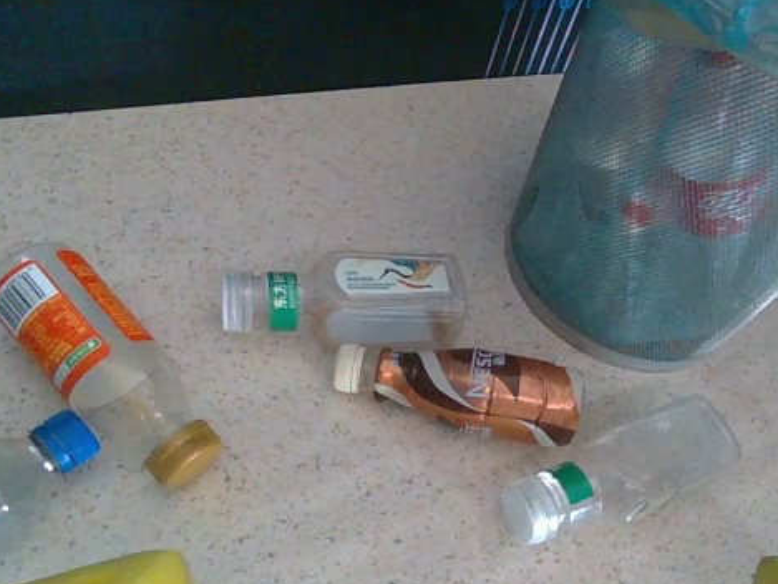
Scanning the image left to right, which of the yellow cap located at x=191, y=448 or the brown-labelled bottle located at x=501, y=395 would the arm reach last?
the brown-labelled bottle

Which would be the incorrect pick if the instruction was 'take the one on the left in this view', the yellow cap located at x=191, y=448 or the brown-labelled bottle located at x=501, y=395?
the brown-labelled bottle

